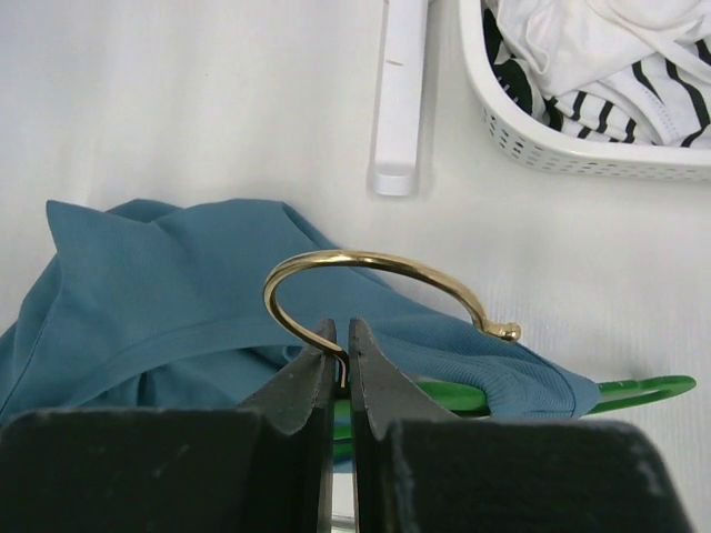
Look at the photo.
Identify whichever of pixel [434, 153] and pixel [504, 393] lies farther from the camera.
pixel [434, 153]
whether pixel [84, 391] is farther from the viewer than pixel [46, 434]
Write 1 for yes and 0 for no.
1
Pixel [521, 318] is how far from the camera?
29.4 cm
